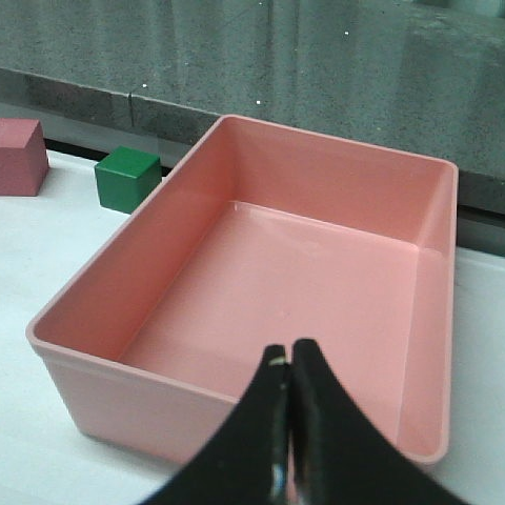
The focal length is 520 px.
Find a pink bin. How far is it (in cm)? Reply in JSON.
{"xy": [283, 234], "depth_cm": 54.7}
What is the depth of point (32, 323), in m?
0.298
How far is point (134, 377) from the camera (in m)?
0.284
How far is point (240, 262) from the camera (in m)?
0.503
